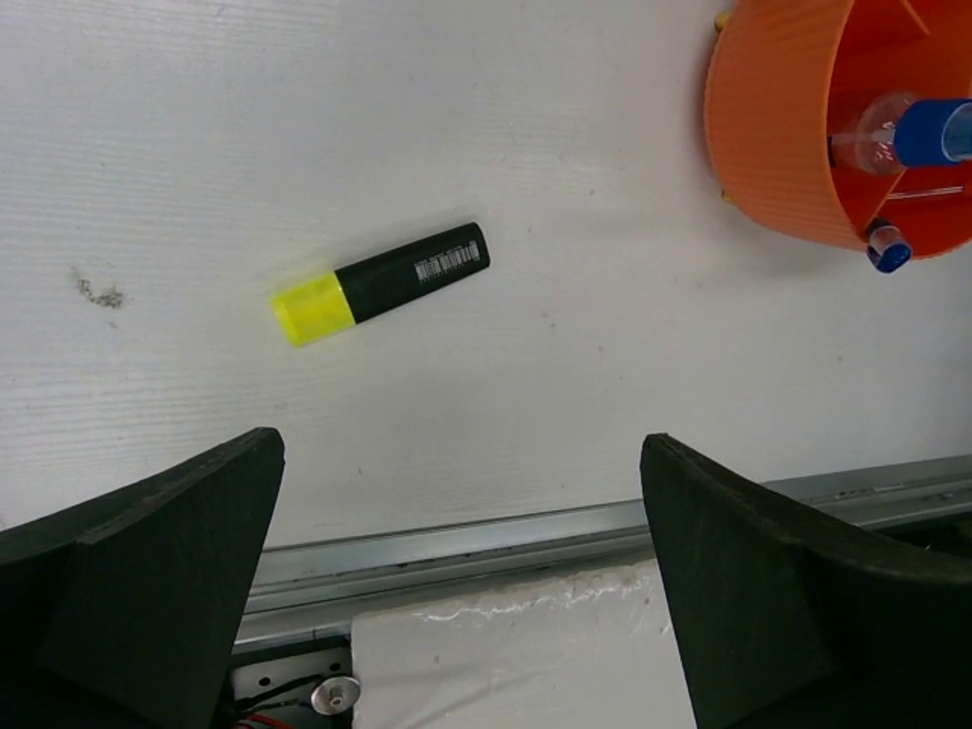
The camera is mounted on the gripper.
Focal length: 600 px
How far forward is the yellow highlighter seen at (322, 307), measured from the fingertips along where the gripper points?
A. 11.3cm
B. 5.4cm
A.
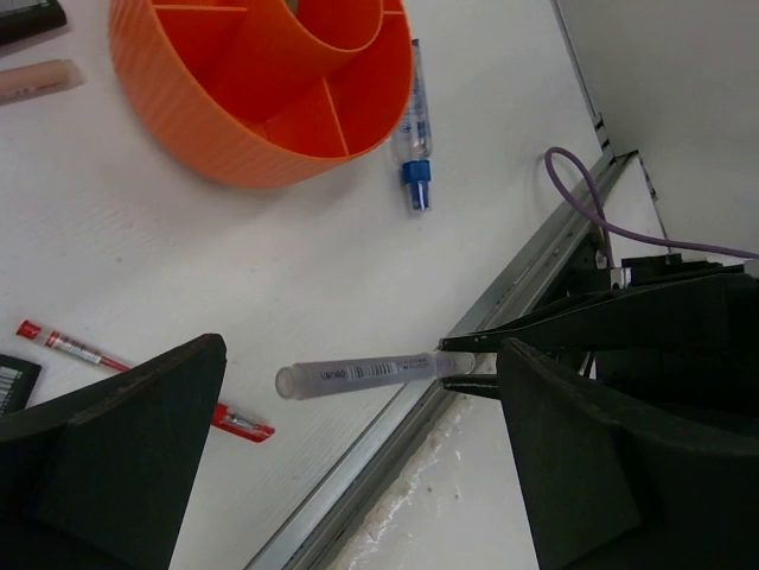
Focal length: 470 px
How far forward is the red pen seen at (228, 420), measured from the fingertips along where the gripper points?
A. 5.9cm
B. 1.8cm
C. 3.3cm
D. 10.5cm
C.
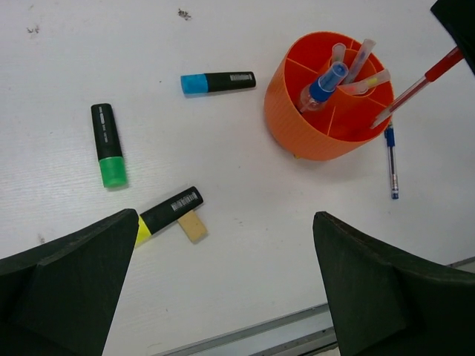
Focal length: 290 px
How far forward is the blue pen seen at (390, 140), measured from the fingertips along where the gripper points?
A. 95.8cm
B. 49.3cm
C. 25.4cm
C.
